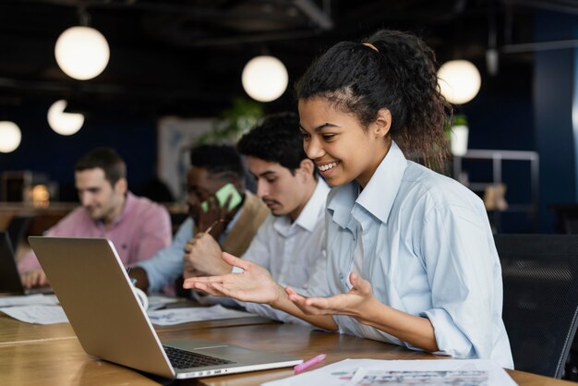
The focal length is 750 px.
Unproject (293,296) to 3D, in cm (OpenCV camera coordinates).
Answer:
(1, 20, 143)

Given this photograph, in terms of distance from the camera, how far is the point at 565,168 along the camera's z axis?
871 centimetres

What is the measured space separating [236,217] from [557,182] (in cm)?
632

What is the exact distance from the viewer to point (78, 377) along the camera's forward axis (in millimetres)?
1437

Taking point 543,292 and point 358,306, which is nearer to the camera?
point 358,306

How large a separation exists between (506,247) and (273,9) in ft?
24.7

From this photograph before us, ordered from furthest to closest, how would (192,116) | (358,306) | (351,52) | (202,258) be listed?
(192,116), (202,258), (351,52), (358,306)

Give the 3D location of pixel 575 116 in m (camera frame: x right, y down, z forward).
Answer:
(3.30, -0.88, 8.66)

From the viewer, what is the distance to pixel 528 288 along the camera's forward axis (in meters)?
1.92

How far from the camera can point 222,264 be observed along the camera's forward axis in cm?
256

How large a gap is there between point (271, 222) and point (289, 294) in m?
1.57

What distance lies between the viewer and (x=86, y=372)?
1.48 metres

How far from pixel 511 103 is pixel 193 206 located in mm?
10009

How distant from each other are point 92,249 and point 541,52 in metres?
8.55

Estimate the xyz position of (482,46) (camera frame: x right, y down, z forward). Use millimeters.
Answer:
(2443, -1848, 9508)

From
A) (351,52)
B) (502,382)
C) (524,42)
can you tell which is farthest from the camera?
(524,42)

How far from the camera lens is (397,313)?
5.22ft

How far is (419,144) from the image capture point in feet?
6.31

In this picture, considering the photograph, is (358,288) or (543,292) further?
(543,292)

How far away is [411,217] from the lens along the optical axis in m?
1.71

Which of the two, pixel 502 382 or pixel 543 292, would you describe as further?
pixel 543 292

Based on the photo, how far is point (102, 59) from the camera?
6078mm

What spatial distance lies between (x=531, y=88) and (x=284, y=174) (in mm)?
10365
